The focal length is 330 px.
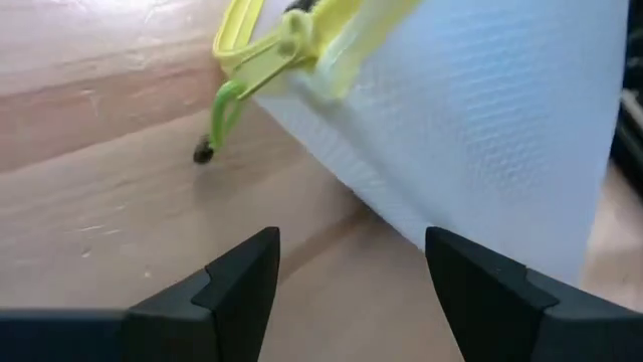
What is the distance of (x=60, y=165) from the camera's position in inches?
4.81

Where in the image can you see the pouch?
(472, 131)

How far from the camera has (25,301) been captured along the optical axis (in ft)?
0.344

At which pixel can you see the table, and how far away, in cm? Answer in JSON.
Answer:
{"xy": [90, 201], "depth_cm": 12.2}

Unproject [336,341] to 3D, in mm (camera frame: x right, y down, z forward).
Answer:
(6, 71, 146)

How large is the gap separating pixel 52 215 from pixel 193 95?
7.6 centimetres

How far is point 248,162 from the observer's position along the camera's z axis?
158 millimetres

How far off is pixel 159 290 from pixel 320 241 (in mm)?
73

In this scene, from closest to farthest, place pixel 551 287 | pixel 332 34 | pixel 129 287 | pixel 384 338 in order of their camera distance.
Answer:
pixel 551 287, pixel 332 34, pixel 129 287, pixel 384 338

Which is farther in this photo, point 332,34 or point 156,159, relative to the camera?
point 156,159

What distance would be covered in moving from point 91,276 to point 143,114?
70 millimetres

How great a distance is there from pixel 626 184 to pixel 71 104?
1.581 feet

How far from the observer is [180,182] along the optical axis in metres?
0.140

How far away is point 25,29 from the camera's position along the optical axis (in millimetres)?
133

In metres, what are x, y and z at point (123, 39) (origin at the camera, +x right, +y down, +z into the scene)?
(-0.094, -0.067, 0.150)

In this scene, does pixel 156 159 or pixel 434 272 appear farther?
pixel 156 159

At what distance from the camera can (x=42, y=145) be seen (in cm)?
12.2

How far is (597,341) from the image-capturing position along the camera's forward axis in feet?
0.154

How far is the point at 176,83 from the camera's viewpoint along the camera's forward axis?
0.155 meters
